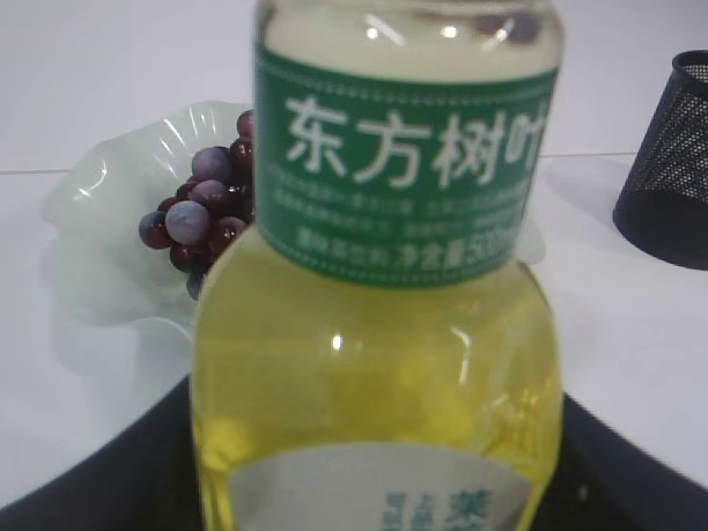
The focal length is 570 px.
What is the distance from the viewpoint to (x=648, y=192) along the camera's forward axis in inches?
13.34

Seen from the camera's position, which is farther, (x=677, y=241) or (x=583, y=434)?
(x=677, y=241)

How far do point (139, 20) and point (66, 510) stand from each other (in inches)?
25.31

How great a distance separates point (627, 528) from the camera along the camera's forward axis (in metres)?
0.066

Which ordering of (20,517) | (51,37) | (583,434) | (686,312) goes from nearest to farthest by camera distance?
(20,517) < (583,434) < (686,312) < (51,37)

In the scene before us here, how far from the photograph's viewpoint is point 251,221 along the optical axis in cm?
25.6

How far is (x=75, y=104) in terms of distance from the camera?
43.9cm

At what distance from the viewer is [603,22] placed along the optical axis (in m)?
0.752

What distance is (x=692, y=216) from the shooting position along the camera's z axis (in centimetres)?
32.4

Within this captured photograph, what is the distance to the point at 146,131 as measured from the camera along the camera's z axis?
1.021 feet

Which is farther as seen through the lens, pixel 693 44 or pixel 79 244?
pixel 693 44

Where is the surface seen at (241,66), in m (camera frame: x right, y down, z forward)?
(-0.106, -0.187, 0.532)

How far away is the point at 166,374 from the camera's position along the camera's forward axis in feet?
0.813

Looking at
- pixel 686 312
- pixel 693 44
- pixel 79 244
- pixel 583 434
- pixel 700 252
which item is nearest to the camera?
pixel 583 434

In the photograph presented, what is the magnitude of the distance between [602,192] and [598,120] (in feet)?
0.428

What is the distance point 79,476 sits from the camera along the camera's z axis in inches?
3.05

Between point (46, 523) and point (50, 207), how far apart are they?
0.215 meters

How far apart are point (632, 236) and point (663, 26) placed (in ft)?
1.839

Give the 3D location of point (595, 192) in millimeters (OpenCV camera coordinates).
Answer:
(170, -51, 402)

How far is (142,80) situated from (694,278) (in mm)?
441

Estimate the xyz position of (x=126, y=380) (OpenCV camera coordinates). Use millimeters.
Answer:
(-96, 48, 244)

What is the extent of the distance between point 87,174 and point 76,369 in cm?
9.3
